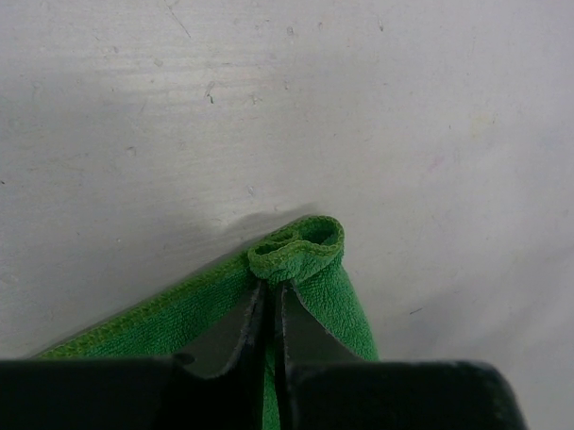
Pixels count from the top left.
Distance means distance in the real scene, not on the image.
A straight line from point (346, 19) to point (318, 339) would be 0.127 m long.
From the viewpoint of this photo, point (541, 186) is 0.239 m away.
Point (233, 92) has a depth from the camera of 0.134 m.
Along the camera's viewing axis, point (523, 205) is 0.235 m out.
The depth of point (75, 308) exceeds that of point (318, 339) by 0.041 m.
